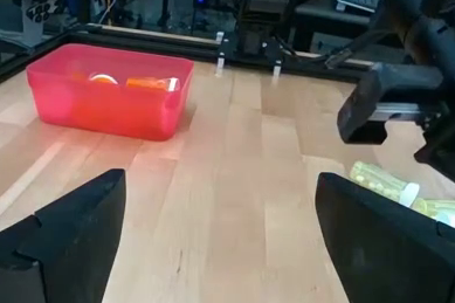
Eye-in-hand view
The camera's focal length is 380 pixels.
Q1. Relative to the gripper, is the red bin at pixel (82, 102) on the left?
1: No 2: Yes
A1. 2: Yes

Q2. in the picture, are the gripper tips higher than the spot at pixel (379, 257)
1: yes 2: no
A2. 1: yes

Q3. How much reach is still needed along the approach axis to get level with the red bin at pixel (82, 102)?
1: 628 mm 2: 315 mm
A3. 2: 315 mm

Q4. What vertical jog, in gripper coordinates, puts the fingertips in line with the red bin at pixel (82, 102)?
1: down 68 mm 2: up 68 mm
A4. 1: down 68 mm

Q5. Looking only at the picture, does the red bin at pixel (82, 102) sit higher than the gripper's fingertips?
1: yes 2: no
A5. 1: yes

